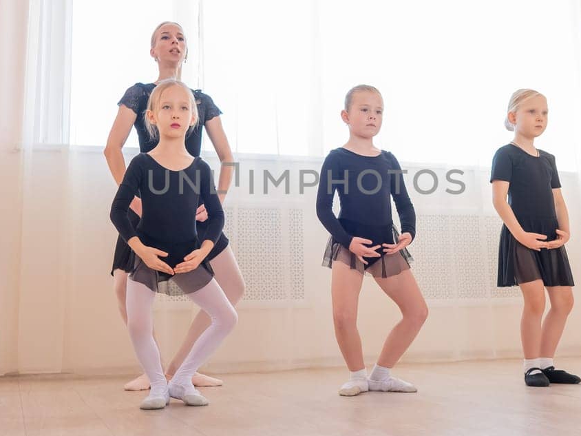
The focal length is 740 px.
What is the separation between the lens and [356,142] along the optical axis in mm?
2515

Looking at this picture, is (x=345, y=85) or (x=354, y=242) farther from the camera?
(x=345, y=85)

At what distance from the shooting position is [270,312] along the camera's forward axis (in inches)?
132

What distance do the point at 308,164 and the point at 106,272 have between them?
41.9 inches

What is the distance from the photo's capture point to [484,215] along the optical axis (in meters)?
3.83

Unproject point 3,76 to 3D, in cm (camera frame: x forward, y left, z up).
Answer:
(319, 125, 62)

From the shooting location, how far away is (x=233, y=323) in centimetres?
215

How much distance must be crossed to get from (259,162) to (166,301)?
0.79 meters

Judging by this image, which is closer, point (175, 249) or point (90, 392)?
point (175, 249)

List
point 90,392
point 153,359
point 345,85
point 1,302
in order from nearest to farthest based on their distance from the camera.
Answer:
point 153,359 < point 90,392 < point 1,302 < point 345,85

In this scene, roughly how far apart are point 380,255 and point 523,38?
2340 millimetres

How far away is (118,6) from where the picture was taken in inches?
131

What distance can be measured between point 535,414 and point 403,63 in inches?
95.2

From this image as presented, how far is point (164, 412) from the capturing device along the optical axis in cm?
197

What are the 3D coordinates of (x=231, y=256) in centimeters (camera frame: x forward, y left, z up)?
(262, 21, -13)

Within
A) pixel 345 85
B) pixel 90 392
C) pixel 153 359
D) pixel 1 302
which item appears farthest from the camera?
pixel 345 85

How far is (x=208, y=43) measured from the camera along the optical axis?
342 centimetres

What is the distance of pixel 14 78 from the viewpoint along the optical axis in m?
3.21

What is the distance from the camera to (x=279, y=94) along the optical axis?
3.53 m

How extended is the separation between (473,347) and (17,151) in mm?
2343

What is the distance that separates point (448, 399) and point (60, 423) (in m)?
1.04

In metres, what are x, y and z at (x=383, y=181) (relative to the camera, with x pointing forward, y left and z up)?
(2.46, -0.31, 0.12)
